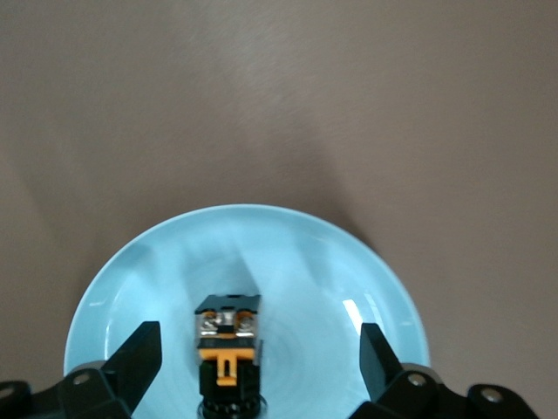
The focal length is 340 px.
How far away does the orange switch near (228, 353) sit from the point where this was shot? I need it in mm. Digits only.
152
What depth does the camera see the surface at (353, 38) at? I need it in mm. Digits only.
168
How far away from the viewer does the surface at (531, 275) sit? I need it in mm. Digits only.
187
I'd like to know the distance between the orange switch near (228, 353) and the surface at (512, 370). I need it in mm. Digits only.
166
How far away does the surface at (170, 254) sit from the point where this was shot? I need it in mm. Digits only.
175
